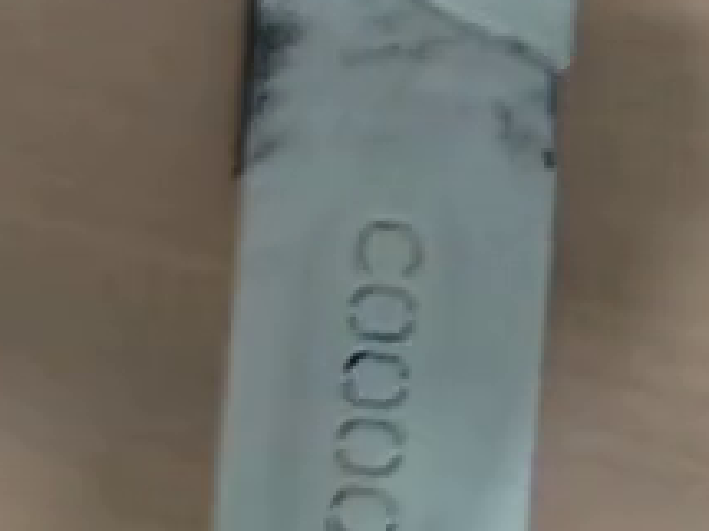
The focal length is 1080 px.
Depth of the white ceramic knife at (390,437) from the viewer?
Roughly 150 mm.
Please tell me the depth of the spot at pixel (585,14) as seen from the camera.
Close to 173 mm.
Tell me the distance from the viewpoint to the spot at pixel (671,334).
Depth: 169 mm.
